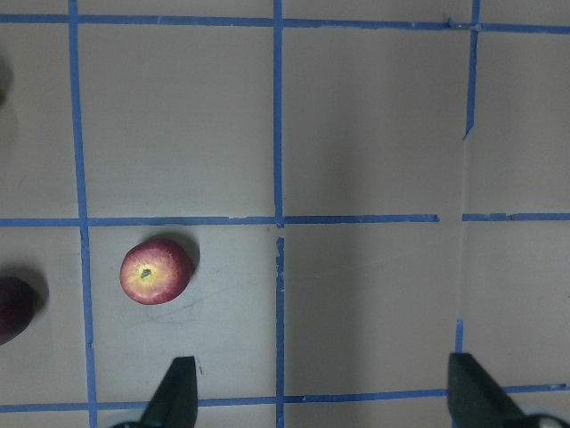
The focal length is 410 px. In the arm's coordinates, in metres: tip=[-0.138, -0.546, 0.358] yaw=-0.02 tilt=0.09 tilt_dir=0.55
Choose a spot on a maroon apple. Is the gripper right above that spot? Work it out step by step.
Maroon apple: pixel (16, 294)
Spot straight below the gripper: (278, 243)
Gap right in the picture ≈ -0.300 m
Gap up in the picture ≈ -0.044 m
Picture right, in the arm's axes = (cos(yaw), sin(yaw)) = (cos(-0.02), sin(-0.02)) = (1.000, -0.020)
Picture up, in the arm's axes = (-sin(yaw), cos(yaw)) = (0.020, 1.000)
Move = gap right · picture right + gap up · picture up = -0.300 · (1.000, -0.020) + (-0.044) · (0.020, 1.000) = (-0.301, -0.038) m
New position = tip + move = (-0.138, -0.546) + (-0.301, -0.038) = (-0.439, -0.584) m
Length of the move = √((-0.301)² + (-0.038)²) = 0.303 m
Lined up (within 0.02 m)? 0.303 ≥ 0.02, so no
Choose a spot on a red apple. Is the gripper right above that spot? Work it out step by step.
Red apple: pixel (157, 267)
Spot straight below the gripper: (278, 243)
Gap right in the picture ≈ -0.136 m
Gap up in the picture ≈ -0.015 m
Picture right, in the arm's axes = (cos(yaw), sin(yaw)) = (cos(-0.02), sin(-0.02)) = (1.000, -0.020)
Picture up, in the arm's axes = (-sin(yaw), cos(yaw)) = (0.020, 1.000)
Move = gap right · picture right + gap up · picture up = -0.136 · (1.000, -0.020) + (-0.015) · (0.020, 1.000) = (-0.136, -0.012) m
New position = tip + move = (-0.138, -0.546) + (-0.136, -0.012) = (-0.274, -0.558) m
Length of the move = √((-0.136)² + (-0.012)²) = 0.137 m
Lined up (within 0.02 m)? 0.137 ≥ 0.02, so no
